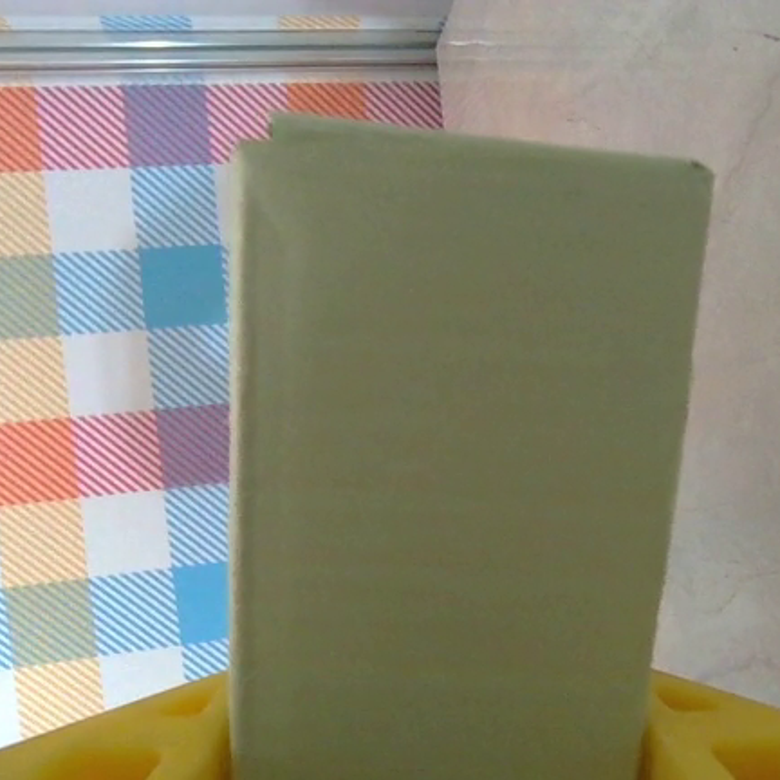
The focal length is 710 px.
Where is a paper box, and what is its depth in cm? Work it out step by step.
Location: (459, 470)
Endpoints: (233, 491), (676, 491)
Apparent size = 676 - 233 = 443 px
True size ≈ 4.3 cm
Distance from the camera = focal length * true size / apparent size = 710 * 4.3 / 443 = 6.9 cm
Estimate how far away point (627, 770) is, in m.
0.07
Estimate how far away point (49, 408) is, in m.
0.74
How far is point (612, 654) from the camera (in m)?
0.07
